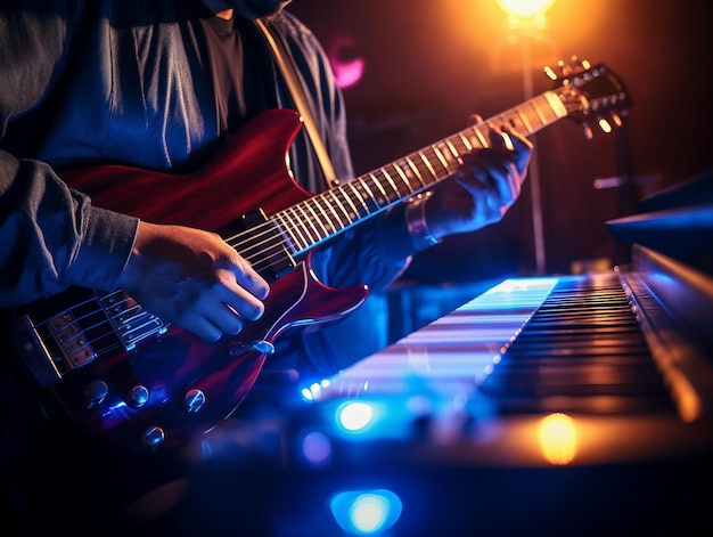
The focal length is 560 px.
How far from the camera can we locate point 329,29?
14.4 feet

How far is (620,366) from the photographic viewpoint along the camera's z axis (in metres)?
0.44

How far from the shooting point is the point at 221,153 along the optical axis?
117 cm

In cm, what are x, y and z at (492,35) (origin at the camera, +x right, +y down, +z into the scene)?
(111, -190, 461)

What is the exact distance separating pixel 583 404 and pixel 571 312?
45cm

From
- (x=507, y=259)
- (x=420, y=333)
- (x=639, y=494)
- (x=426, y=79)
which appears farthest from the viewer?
(x=426, y=79)

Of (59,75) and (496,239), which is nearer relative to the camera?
(59,75)

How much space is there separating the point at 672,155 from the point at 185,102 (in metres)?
4.52

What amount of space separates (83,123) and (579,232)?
451 centimetres

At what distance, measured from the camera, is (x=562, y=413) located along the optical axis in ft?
0.95

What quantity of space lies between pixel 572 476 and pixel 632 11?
5174mm

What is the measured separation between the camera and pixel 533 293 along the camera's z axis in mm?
1013

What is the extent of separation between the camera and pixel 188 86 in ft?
4.05

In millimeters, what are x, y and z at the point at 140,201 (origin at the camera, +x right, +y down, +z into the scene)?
(-390, -121, 1019)

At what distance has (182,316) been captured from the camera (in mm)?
902

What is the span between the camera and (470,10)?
452 centimetres

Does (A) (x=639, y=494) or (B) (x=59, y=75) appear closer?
(A) (x=639, y=494)

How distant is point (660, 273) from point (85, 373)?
81cm

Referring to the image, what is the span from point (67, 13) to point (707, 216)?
1.07 m

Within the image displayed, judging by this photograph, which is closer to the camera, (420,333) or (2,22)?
(420,333)

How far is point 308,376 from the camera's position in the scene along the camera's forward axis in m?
1.39

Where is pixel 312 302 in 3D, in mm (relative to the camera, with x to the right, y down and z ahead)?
(-89, 70, 1151)

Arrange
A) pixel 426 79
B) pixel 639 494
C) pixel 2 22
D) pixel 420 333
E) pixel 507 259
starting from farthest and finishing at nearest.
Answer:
1. pixel 426 79
2. pixel 507 259
3. pixel 2 22
4. pixel 420 333
5. pixel 639 494
